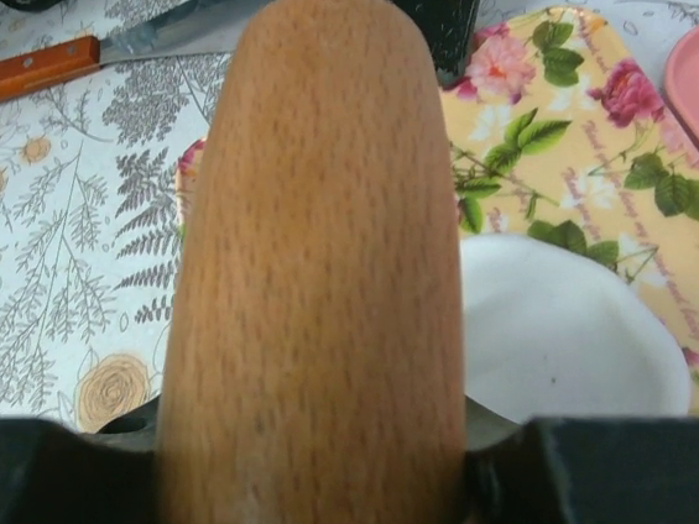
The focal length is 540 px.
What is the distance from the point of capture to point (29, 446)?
31 millimetres

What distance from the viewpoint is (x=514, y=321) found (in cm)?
19.3

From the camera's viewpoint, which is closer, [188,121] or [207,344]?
[207,344]

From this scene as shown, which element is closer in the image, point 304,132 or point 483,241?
point 304,132

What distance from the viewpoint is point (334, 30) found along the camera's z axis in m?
0.067

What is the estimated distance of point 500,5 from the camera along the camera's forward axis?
281mm

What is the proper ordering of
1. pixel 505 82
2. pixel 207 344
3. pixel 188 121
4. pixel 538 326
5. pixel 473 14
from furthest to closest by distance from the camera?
pixel 188 121, pixel 505 82, pixel 473 14, pixel 538 326, pixel 207 344

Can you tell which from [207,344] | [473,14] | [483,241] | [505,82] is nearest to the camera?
[207,344]

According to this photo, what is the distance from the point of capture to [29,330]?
267 mm

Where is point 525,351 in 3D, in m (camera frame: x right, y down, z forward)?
(0.060, 0.031, 0.189)

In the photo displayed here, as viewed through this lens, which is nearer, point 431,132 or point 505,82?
point 431,132

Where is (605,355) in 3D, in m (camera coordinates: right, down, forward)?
(0.084, 0.031, 0.181)

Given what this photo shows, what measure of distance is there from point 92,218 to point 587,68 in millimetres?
264

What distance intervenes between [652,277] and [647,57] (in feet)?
0.357

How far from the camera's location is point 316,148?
60mm

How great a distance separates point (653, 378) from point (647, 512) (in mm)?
163

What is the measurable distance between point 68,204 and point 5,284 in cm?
5.6

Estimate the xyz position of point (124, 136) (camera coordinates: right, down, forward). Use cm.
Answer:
(-13.3, -7.4, 30.6)

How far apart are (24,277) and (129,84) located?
132 millimetres

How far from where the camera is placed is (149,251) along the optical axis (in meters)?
0.269

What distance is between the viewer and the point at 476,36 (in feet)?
0.898

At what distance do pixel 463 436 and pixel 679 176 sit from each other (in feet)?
0.674

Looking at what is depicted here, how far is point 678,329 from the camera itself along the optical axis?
0.201m
